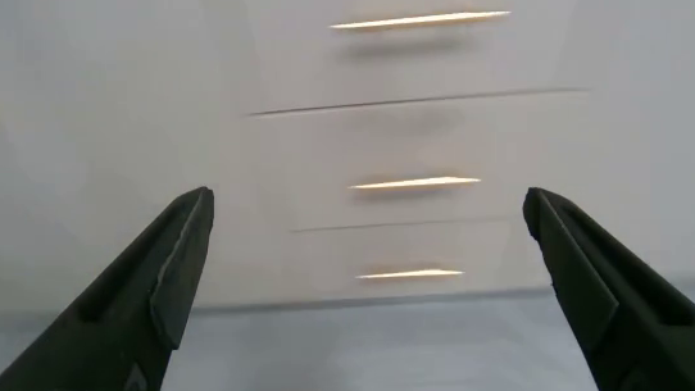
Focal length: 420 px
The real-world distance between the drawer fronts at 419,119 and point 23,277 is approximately 78.2 centimeters.
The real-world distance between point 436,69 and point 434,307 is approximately 54.1 centimeters.
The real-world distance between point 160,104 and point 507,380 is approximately 74.0 centimeters.
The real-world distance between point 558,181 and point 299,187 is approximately 40.6 centimeters.
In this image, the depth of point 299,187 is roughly 64.1 centimeters.
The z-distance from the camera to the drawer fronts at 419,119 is 56.1 centimeters.
